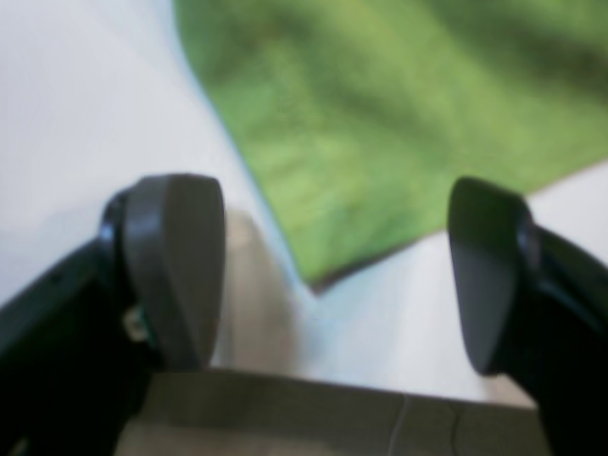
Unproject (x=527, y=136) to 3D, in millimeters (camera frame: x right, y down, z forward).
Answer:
(61, -25, 124)

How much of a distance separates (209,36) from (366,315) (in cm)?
8.0

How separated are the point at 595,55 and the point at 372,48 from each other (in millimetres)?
59

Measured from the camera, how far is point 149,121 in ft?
0.381

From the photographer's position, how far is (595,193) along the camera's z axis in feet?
0.425

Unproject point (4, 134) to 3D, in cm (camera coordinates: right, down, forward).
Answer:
(-6.9, -2.1, 11.3)

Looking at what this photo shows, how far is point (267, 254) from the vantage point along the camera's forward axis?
121 millimetres

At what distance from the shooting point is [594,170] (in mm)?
128

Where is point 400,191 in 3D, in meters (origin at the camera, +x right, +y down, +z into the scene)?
(0.025, -0.009, 0.120)

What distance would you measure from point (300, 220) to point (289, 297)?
0.021 meters

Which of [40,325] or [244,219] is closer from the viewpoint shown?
[40,325]

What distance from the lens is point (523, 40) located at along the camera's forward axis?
11.7 centimetres

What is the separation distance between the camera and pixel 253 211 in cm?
12.0

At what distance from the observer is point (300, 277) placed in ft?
0.401

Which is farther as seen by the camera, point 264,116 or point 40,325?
point 264,116

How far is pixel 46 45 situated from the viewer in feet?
0.365

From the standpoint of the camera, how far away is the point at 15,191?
0.115 metres

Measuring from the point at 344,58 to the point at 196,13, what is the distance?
35mm

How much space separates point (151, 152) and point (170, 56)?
0.077ft

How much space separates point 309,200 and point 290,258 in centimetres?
1.6

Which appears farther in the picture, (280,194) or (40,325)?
(280,194)
